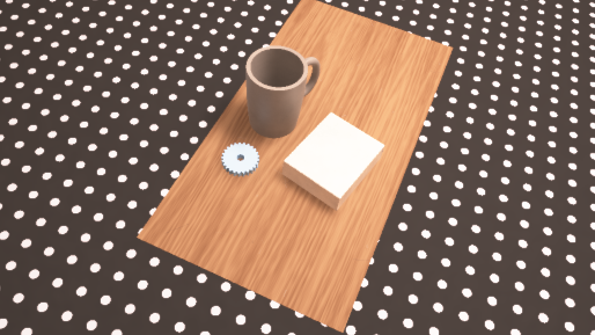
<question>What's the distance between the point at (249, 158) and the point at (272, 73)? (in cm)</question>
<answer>10.8 cm</answer>
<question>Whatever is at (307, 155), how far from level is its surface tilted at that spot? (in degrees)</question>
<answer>0°</answer>
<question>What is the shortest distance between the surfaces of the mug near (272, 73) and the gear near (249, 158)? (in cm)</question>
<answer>2.3 cm</answer>
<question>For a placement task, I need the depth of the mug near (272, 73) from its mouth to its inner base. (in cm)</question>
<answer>8.5 cm</answer>
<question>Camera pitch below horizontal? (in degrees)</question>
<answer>55°</answer>
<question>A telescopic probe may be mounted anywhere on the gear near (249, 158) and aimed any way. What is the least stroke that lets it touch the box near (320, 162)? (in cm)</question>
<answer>3.0 cm</answer>
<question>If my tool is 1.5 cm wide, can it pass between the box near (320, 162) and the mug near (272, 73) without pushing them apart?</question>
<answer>yes</answer>
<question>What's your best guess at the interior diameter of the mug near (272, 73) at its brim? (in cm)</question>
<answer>6.1 cm</answer>
